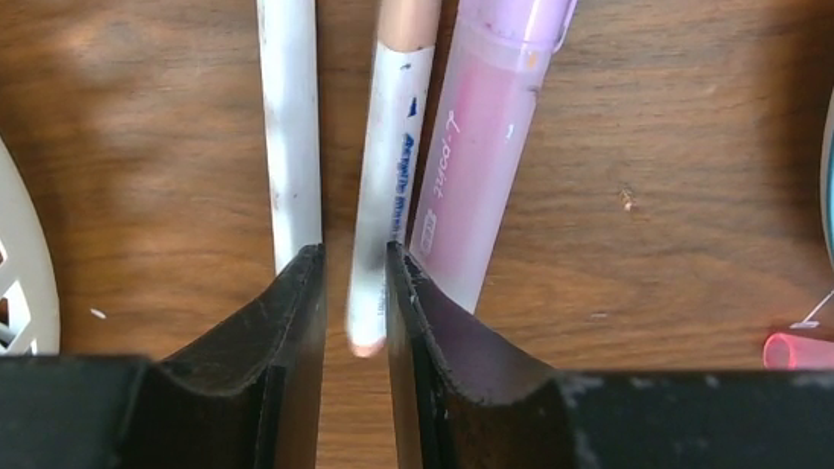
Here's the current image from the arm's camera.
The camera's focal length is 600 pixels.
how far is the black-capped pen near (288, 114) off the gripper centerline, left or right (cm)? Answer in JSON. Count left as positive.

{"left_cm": 1.5}

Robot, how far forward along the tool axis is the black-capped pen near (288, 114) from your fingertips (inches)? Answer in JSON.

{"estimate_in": 0.8}

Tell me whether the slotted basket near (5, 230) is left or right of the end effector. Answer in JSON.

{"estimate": "left"}

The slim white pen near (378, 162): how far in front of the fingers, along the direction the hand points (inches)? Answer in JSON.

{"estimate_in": 0.5}

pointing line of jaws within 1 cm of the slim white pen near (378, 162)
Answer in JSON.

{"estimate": false}

